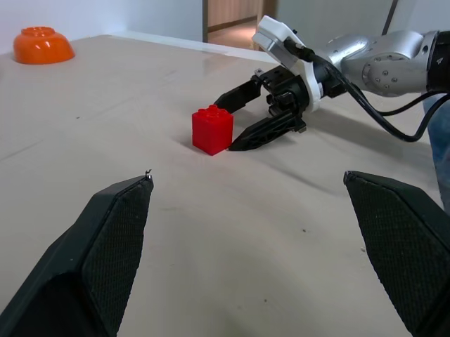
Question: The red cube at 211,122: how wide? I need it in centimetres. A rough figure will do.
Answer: 4 cm

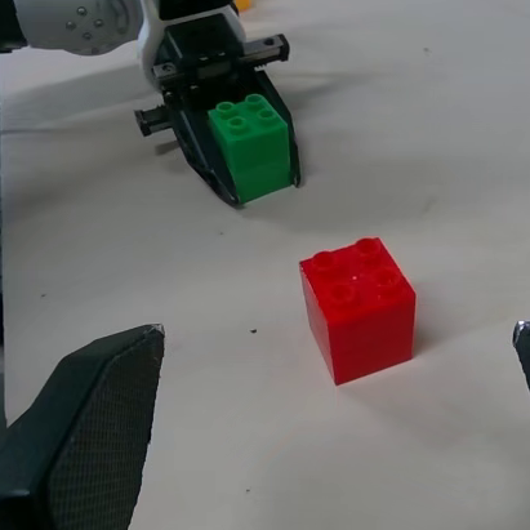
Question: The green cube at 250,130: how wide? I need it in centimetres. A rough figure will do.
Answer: 3 cm

